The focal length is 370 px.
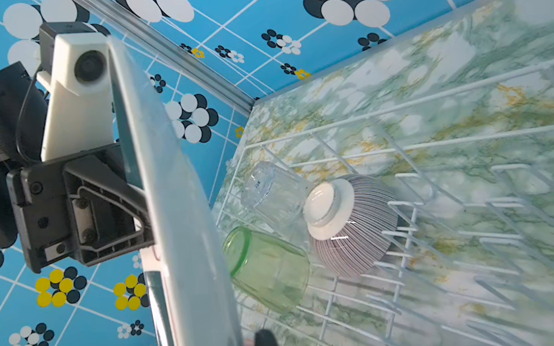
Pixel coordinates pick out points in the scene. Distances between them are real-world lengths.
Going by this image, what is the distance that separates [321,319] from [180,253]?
43.1 centimetres

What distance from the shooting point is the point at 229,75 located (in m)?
0.928

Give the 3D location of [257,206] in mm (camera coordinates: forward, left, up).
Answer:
(483, 27, -39)

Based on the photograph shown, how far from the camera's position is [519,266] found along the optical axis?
13.00 inches

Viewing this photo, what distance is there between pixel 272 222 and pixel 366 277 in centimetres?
12.8

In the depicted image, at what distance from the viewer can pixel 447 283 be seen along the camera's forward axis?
36.9 cm

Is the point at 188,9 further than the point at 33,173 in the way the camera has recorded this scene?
Yes

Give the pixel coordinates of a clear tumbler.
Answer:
[272, 186]

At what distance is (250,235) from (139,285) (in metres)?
0.529

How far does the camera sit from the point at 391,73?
56.0cm

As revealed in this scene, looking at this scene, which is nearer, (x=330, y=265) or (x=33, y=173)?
(x=33, y=173)

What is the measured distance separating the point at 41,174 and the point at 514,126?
16.12 inches

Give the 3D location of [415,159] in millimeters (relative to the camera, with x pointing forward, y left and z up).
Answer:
(461, -158, 18)

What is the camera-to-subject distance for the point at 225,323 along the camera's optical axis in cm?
7.8

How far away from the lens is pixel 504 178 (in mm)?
366

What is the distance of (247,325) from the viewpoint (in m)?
0.579

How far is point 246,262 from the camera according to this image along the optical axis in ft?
1.447
